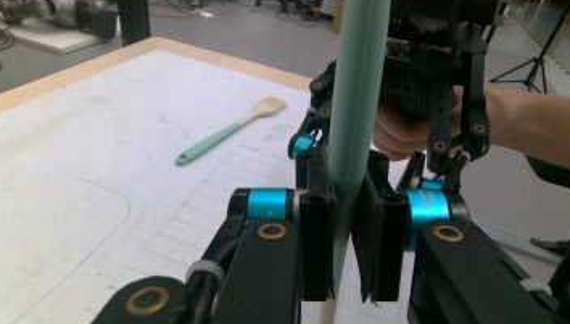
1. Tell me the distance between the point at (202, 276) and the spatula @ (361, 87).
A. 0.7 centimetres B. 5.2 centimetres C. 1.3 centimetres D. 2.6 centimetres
B
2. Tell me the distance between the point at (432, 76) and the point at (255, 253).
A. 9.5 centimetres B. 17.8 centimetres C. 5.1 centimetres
B
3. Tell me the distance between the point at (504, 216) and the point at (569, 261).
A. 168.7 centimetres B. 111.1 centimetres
B
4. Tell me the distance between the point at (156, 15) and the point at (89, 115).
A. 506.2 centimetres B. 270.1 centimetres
B
